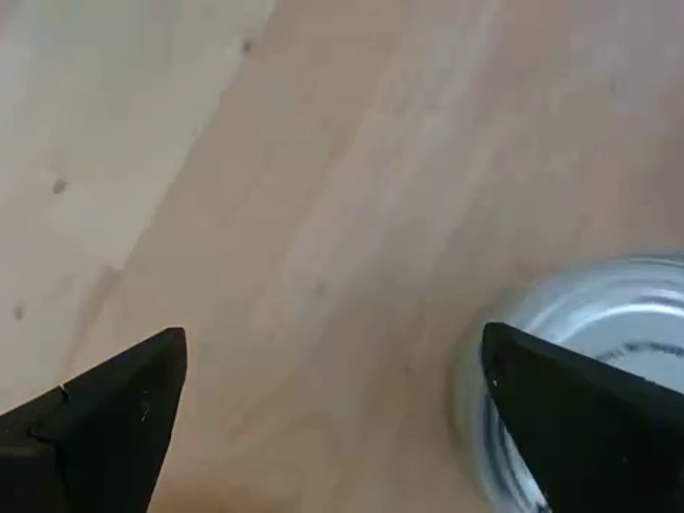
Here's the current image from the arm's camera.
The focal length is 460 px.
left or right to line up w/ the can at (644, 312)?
Right
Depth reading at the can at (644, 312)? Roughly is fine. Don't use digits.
Twelve centimetres
